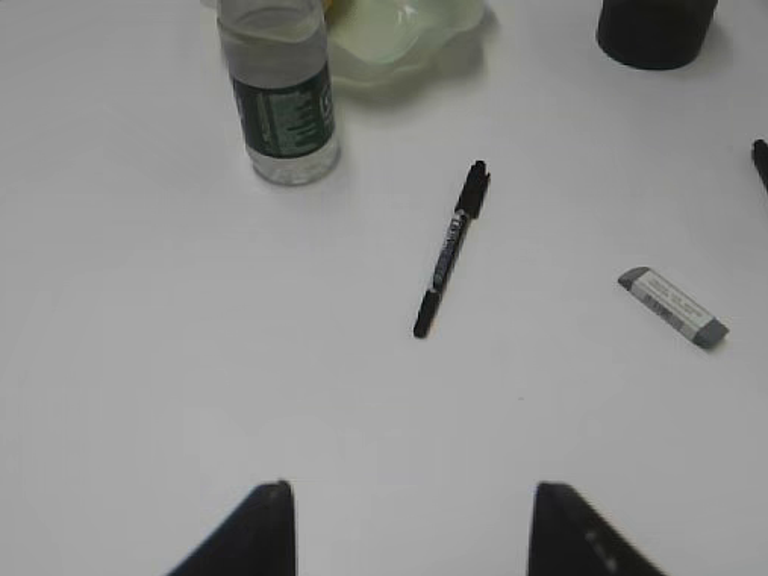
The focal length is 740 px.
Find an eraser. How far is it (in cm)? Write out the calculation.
Position in the image: (655, 291)
Opposite edges: (630, 271), (718, 341)
Size in pixels = √((718 - 630)² + (341 - 271)²) = 112 px
True size ≈ 6.2 cm
Depth = focal length · true size / size in pixels = 740 · 6.2 / 112 = 41.0 cm
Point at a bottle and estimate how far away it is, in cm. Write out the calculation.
Position in the image: (274, 38)
Opposite edges: (235, 95), (329, 84)
Size in pixels = √((329 - 235)² + (95 - 84)²) = 95 px
True size ≈ 5.5 cm
Depth = focal length · true size / size in pixels = 740 · 5.5 / 95 = 42.8 cm
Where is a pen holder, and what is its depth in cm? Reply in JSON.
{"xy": [644, 34], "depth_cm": 53.1}
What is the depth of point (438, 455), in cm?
37.7
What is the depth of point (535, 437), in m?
0.381
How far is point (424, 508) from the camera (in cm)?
36.1
